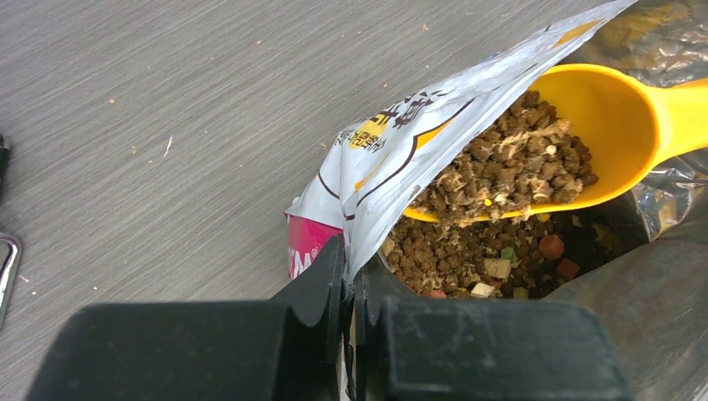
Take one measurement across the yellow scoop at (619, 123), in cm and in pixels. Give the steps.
Actual size ≈ 4.7 cm
Edge pixels: (619, 72), (619, 195)
Apparent size = 195 − 72 = 123 px
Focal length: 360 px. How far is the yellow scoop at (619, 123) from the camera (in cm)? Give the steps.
Distance = focal length × actual size / apparent size = 360 × 4.7 / 123 = 13.8 cm
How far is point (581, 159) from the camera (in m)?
0.15
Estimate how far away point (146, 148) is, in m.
0.39
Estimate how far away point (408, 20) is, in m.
0.44
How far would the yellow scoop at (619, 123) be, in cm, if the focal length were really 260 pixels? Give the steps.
Distance = focal length × actual size / apparent size = 260 × 4.7 / 123 = 9.9 cm
